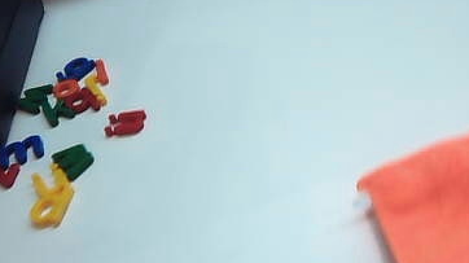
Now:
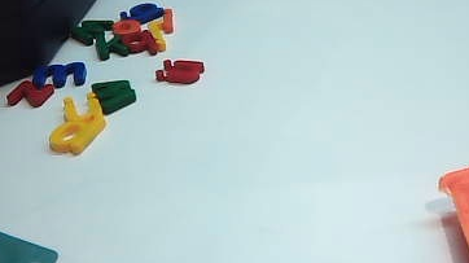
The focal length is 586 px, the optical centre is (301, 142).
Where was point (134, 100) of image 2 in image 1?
[92, 161]
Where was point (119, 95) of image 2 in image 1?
[79, 160]
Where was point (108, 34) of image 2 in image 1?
[50, 98]
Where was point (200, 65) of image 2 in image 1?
[141, 113]
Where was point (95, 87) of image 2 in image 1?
[55, 157]
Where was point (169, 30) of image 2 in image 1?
[104, 81]
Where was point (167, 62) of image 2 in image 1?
[112, 117]
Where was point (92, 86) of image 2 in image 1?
[52, 156]
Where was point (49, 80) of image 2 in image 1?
[13, 159]
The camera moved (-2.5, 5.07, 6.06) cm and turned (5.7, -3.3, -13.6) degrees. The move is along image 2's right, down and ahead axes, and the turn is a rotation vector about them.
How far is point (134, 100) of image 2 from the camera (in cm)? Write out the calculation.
Match in image 1: (92, 161)
Lens distortion: small
Without the rotation = (92, 161) rotated by (-5.7, 3.3, 13.6) degrees = (123, 173)
Parallax in y = 173 - 100 = 73 px
Pixels from centre = 173 - 142 = 31 px
Depth = (focal length · move down - pixels from centre · move ahead) / parallax = (586 · 5.07 - 31 · 6.06) / 73 = (2971.02 - 187.86) / 73 = 2783.16 / 73 = 38.1 cm
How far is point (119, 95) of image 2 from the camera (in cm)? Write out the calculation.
Match in image 1: (79, 160)
Lens distortion: small
Without the rotation = (79, 160) rotated by (-5.7, 3.3, 13.6) degrees = (111, 169)
Parallax in y = 169 - 95 = 74 px
Pixels from centre = 169 - 142 = 27 px
Depth = (focal length · move down - pixels from centre · move ahead) / parallax = (586 · 5.07 - 27 · 6.06) / 74 = (2971.02 - 163.62) / 74 = 2807.4 / 74 = 37.9 cm
